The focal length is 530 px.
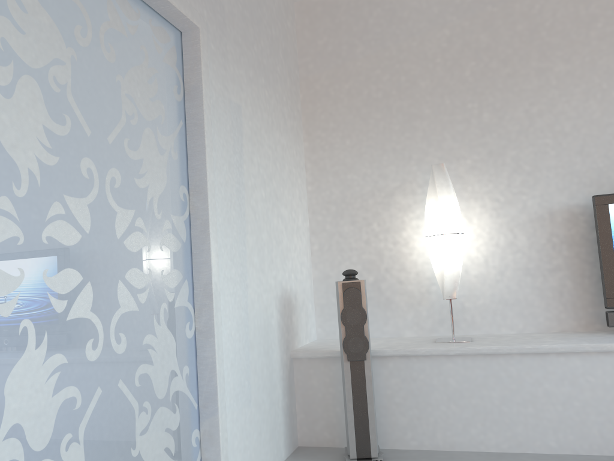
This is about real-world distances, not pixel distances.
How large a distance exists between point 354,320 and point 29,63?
2.21m

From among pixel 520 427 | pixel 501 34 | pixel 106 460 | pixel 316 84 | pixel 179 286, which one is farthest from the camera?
pixel 316 84

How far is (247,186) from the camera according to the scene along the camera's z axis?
10.6ft

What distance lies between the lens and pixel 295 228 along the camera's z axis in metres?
4.03

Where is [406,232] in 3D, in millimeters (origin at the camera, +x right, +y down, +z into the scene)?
(777, 16, 4139)

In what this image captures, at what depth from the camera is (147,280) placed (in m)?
2.31

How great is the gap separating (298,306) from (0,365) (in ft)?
8.29

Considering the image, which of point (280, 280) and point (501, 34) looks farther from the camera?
point (501, 34)

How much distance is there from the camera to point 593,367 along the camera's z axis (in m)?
3.16

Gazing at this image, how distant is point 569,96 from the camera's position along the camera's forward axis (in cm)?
385

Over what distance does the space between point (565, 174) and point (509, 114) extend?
0.59 m

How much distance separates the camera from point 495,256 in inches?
155

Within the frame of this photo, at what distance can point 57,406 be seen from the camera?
69.2 inches

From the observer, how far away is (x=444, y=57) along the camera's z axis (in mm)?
4142

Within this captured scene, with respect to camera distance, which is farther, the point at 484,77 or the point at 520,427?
the point at 484,77

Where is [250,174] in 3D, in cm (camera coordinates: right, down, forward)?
(-35, -34, 329)

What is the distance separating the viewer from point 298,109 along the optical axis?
4.40 meters

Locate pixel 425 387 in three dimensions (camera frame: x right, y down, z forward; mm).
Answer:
(766, 1014, 3439)

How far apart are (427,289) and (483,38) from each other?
1962mm

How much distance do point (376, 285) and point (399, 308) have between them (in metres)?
0.25

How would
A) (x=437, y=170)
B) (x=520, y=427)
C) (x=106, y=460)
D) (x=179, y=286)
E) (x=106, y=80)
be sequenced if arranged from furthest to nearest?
(x=437, y=170)
(x=520, y=427)
(x=179, y=286)
(x=106, y=80)
(x=106, y=460)

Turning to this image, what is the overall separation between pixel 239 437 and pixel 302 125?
2589 mm

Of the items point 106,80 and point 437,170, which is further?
point 437,170
